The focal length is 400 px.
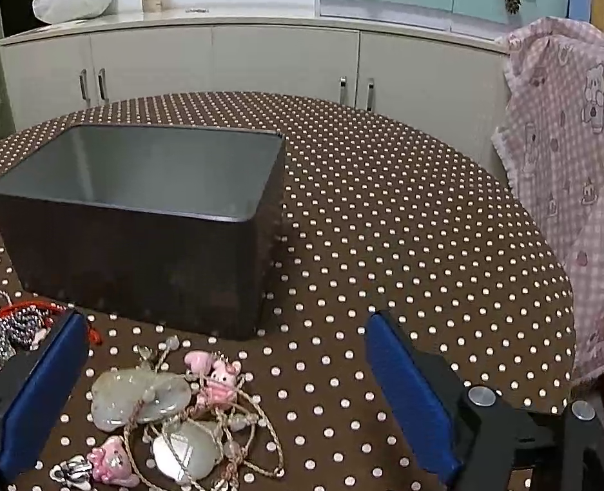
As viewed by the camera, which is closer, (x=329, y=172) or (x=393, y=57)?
(x=329, y=172)

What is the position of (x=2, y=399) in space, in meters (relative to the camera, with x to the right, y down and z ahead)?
(-0.061, 0.035, 0.062)

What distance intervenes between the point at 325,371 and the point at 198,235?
0.08 m

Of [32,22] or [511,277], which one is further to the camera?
[32,22]

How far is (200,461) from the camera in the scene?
129mm

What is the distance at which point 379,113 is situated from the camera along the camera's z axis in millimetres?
969

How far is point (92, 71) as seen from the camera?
0.96 meters

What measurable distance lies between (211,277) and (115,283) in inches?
1.99

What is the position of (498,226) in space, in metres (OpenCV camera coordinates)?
(0.147, -0.011, 0.270)

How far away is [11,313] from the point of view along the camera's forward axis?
0.541 ft

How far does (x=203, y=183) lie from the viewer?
166mm

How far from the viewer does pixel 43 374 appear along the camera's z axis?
2.94 inches

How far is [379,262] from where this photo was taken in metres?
0.24

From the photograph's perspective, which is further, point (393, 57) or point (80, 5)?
point (80, 5)

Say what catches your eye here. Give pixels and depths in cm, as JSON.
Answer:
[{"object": "open dark box", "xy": [149, 241], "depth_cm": 15.3}]

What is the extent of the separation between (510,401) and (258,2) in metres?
1.42

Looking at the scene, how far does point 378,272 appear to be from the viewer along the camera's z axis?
22.9 centimetres

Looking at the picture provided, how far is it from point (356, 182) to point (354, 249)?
0.285 ft
